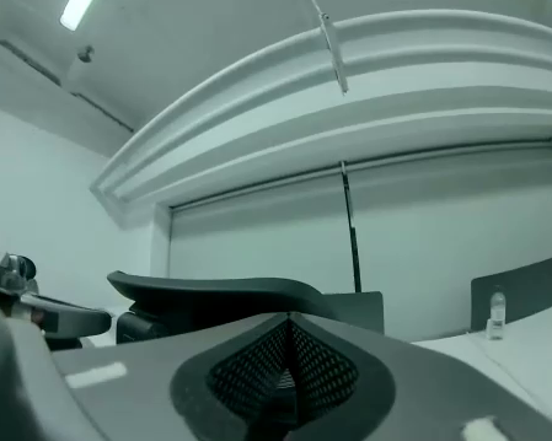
Query: Depth estimate for the spot at pixel (176, 138), please. Use feet.
Result: 3.8
Query: Along the camera's depth axis, how much farther is the spot at pixel (121, 226) than the spot at pixel (197, 193) in feet?
Result: 1.2
Query: which one is more distant the spot at pixel (172, 146) or the spot at pixel (373, 80)
Result: spot at pixel (172, 146)
